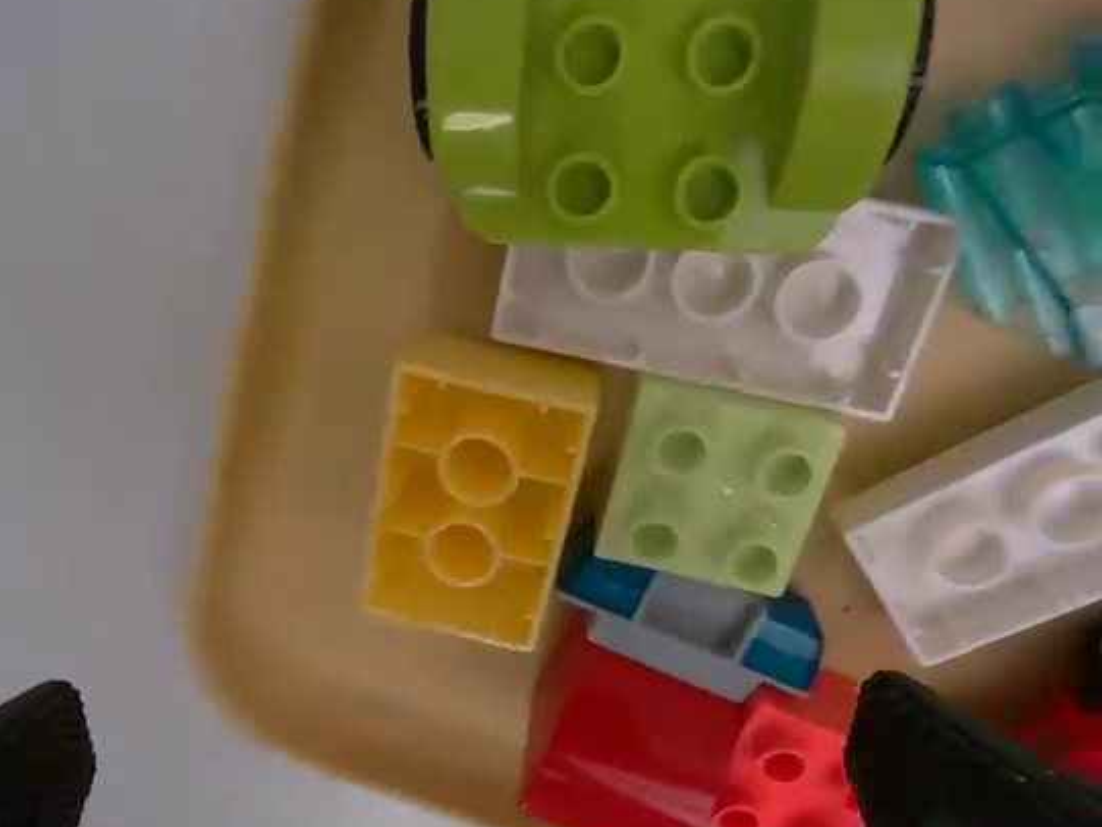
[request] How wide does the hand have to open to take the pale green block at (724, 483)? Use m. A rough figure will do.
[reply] 0.03 m
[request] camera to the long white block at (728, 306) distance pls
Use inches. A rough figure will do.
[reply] 5 in
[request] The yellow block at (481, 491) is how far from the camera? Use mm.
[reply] 139 mm
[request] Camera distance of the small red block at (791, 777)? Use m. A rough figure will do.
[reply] 0.15 m
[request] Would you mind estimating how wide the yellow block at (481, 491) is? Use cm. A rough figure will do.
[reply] 3 cm
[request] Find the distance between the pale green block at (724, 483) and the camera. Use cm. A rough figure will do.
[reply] 14 cm
